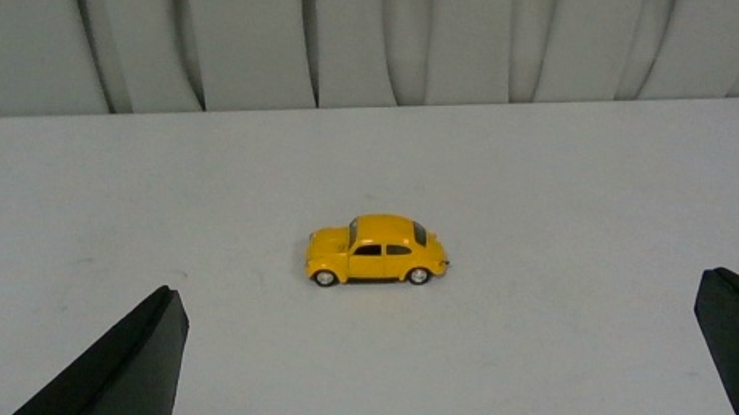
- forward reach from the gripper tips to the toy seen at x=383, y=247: 11.2 inches
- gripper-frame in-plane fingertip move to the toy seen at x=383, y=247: right 0.3 inches; down 8.7 inches
